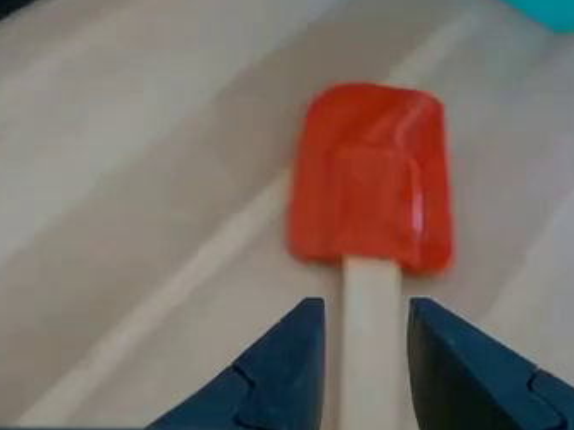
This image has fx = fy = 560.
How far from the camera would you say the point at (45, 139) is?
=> 224 mm
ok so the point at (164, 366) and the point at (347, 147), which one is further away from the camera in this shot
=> the point at (347, 147)
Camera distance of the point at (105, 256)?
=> 200 mm
